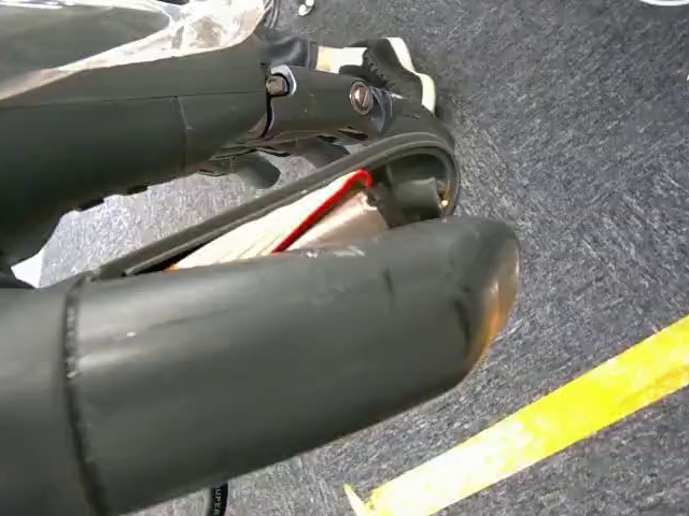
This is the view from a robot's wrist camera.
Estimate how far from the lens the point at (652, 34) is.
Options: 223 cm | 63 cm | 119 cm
63 cm
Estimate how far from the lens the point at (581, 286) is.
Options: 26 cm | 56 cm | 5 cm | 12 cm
56 cm
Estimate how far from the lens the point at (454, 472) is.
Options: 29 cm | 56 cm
56 cm
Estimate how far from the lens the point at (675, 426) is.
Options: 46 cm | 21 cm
46 cm
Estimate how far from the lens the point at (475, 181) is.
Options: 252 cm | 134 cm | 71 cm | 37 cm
71 cm
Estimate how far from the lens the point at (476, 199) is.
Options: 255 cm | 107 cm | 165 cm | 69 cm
69 cm
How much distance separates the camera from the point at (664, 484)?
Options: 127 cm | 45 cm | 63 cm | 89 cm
45 cm
